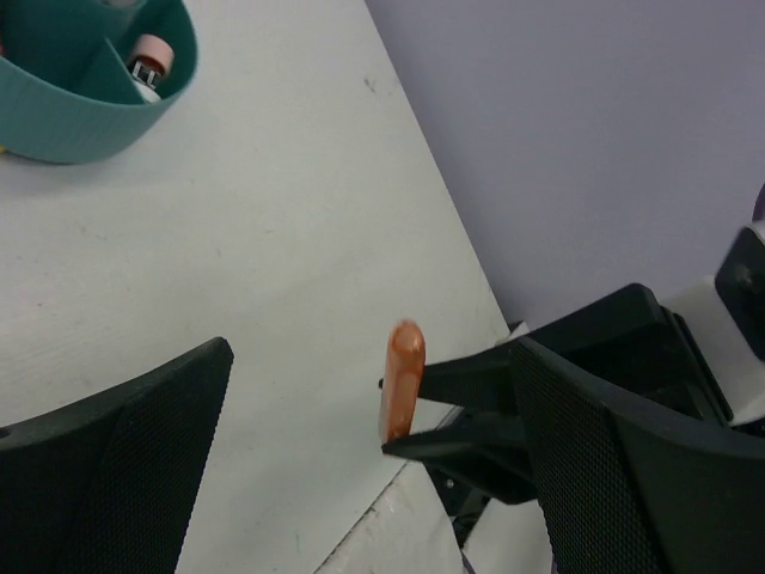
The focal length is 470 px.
In the photo, the orange marker is found to the right of the gripper.
The axial distance from the jaws to the orange marker is 6 mm.
Aligning the TCP with the teal organiser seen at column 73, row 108 requires a shift to the left.
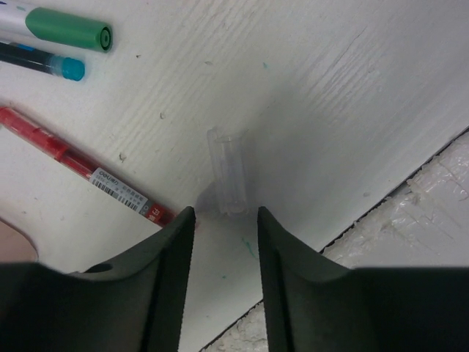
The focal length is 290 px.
In the photo, the thin red pen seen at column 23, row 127 is found to the left of the gripper.
The axial distance from the jaws to the thin red pen is 30 mm.
